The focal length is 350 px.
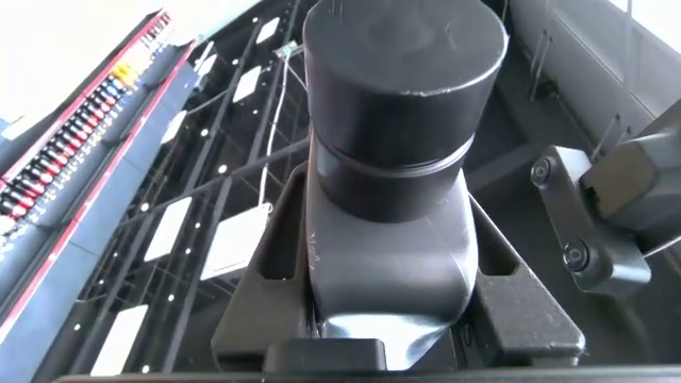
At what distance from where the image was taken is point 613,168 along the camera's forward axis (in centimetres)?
20.7

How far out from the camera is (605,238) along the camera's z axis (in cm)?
20.4

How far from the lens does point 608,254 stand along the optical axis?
0.649 feet

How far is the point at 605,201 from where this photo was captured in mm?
211

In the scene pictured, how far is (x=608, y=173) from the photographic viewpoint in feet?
0.694

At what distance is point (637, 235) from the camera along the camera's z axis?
21.0 cm
